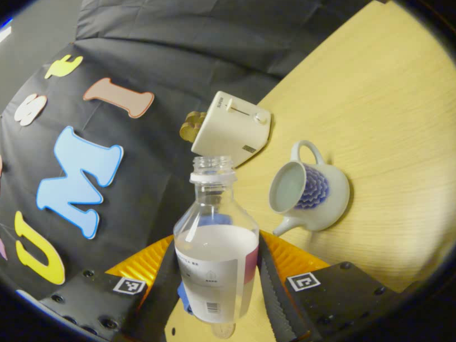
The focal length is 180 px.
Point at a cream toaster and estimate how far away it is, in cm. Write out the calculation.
Position in the image: (233, 125)
Edges: (203, 120), (266, 144)
Apparent size = √((266 − 203)² + (144 − 120)²) = 67 px
Physical size ≈ 15.8 cm
Distance from the camera = focal length × physical size / apparent size = 180 × 15.8 / 67 = 42.4 cm
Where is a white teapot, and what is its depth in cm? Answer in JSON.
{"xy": [308, 189], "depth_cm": 13.4}
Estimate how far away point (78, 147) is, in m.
0.53
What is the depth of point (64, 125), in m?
0.53
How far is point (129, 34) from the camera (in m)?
0.67
